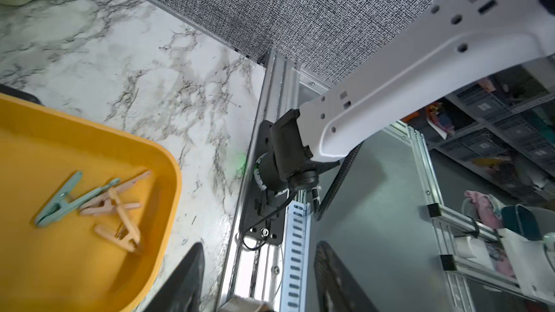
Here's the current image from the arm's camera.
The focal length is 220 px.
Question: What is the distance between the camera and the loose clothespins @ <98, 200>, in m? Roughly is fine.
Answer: 0.25 m

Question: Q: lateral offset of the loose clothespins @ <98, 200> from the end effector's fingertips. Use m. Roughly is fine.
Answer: 0.18 m left

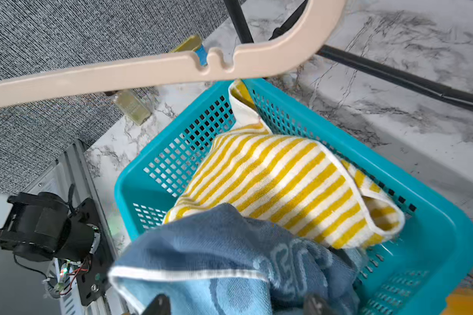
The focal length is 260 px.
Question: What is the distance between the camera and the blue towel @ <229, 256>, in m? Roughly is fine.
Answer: 0.21 m

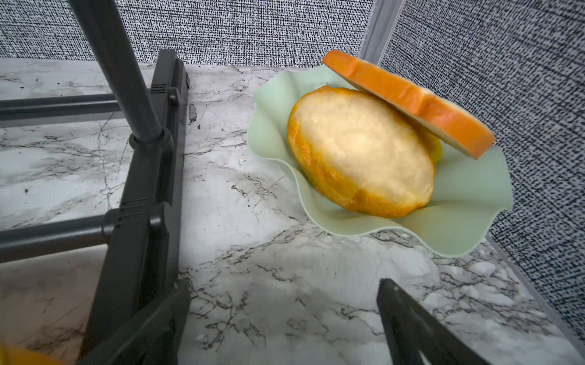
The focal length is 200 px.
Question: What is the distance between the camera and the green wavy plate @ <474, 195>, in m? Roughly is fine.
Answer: 0.15 m

